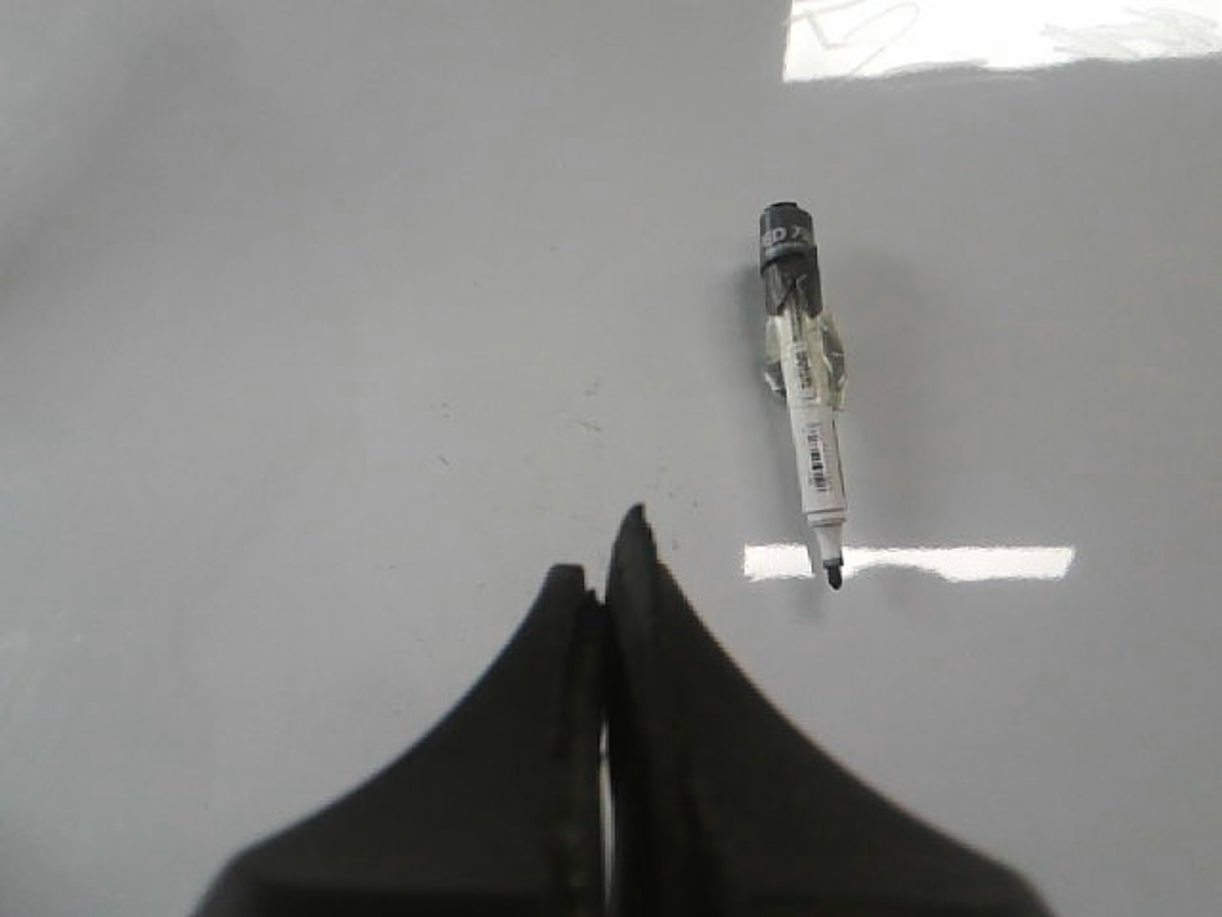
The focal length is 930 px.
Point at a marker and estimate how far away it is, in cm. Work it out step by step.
Location: (804, 348)
Endpoints: (797, 208), (814, 540)
Size in the image = √((814 - 797)² + (540 - 208)²) = 332 px
Actual size ≈ 11.8 cm
Distance = focal length × actual size / size in the image = 930 × 11.8 / 332 = 33.1 cm
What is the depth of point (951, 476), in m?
0.341
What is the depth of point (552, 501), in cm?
34.9
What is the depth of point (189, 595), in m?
0.350
